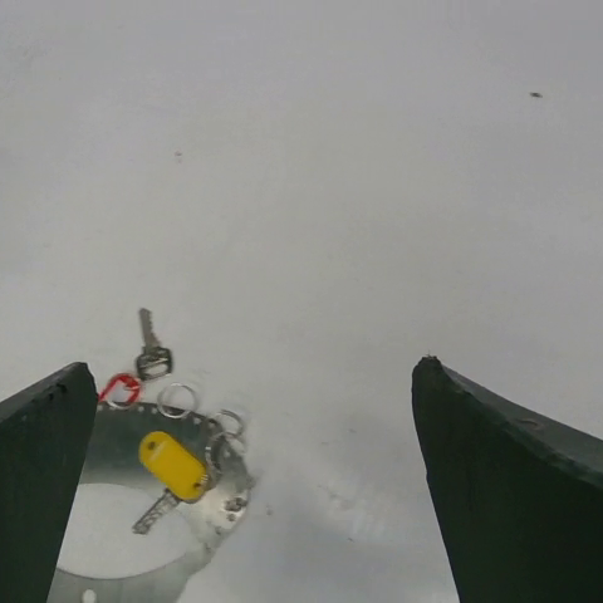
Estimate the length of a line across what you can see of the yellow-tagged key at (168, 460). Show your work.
Physical span: about 4.8 cm
Edge pixels: (145, 437), (201, 493)
Span in the image = sqrt((201 - 145)^2 + (493 - 437)^2) = 79 px
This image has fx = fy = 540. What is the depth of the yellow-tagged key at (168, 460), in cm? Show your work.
Depth = focal length * physical span / span in the image = 540 * 4.8 / 79 = 32.8 cm
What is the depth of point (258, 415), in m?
0.316
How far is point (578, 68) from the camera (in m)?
0.362
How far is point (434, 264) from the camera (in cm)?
32.9
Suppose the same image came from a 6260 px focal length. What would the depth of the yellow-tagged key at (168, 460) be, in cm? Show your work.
Depth = focal length * physical span / span in the image = 6260 * 4.8 / 79 = 380.4 cm
